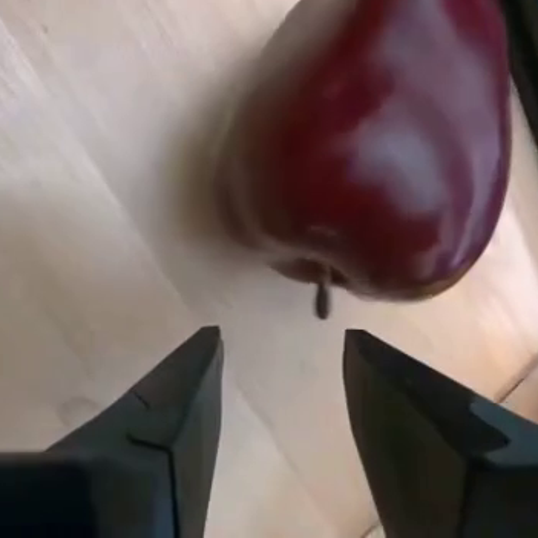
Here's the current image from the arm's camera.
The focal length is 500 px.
Relative to my gripper, is the fruit at 364,164 on the left or the right? Tell me briefly. Right, judging by the image.
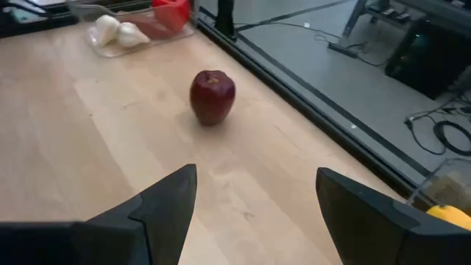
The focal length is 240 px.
Relative to my gripper, is the fruit at 445,213 on the left or the right? Tell me briefly. Right, judging by the image.
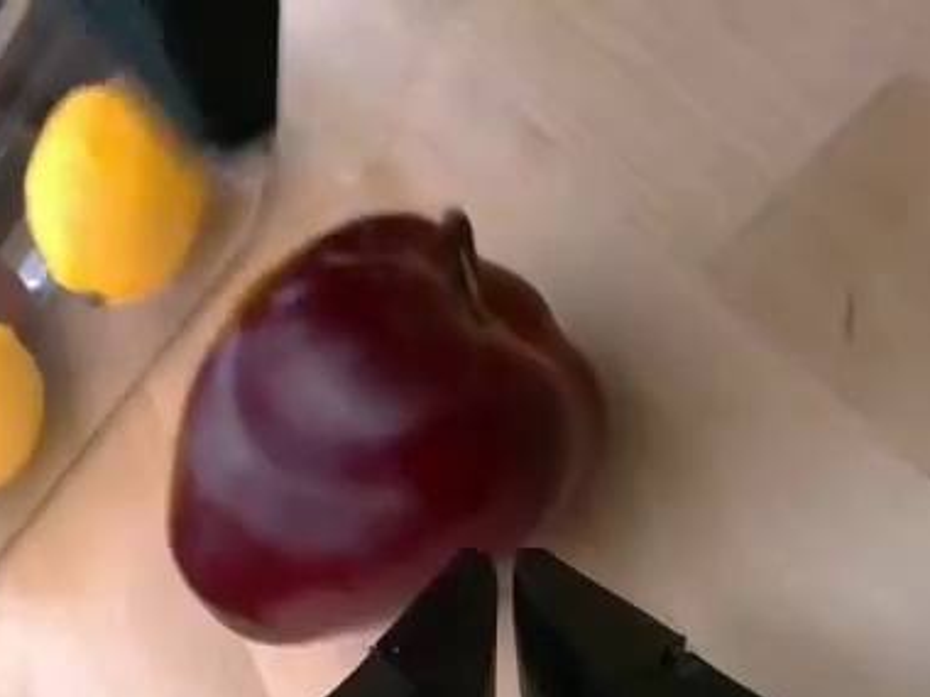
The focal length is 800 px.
Relative to my gripper, is the dark red apple at 397,414 on the left or the right? Tell me briefly. Left, judging by the image.
